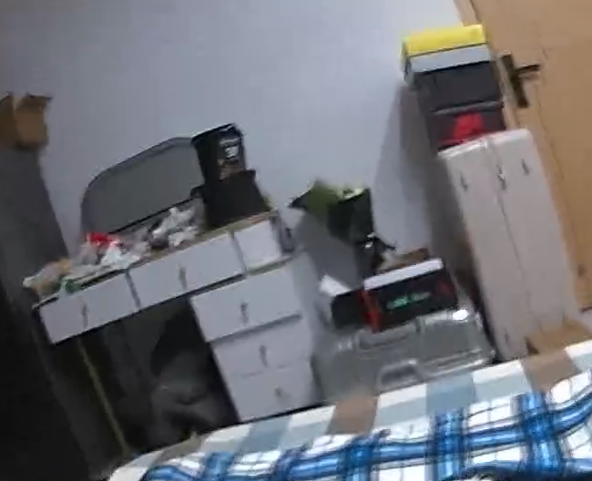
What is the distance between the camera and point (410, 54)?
1578 mm

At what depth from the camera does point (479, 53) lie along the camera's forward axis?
1.55 metres

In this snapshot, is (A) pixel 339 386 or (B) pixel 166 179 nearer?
(A) pixel 339 386

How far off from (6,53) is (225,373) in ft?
5.89

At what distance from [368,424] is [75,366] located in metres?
1.70

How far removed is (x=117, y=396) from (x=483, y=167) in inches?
59.12

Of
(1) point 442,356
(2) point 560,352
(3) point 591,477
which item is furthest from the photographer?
(1) point 442,356

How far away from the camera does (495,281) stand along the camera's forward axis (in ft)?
4.93

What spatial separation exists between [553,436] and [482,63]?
4.612 ft

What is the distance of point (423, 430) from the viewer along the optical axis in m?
0.47

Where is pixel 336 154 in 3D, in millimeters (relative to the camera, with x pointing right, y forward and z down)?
(148, 2067, -321)

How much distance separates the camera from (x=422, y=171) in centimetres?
201.9

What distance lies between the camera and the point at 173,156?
81.34 inches

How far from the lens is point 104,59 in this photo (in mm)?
2185

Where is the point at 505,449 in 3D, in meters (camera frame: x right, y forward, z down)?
(0.166, 0.398, 0.160)

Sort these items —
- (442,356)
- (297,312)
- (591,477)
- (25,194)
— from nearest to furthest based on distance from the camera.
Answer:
1. (591,477)
2. (442,356)
3. (297,312)
4. (25,194)

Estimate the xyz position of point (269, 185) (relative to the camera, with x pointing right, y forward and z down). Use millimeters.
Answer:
(-101, 2124, -210)

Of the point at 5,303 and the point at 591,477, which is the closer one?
the point at 591,477

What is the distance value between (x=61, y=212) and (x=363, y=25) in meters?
1.45

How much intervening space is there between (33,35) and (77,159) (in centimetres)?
64.8

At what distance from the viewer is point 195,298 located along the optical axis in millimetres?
1733

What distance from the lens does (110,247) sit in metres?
1.90

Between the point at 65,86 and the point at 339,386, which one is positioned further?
the point at 65,86
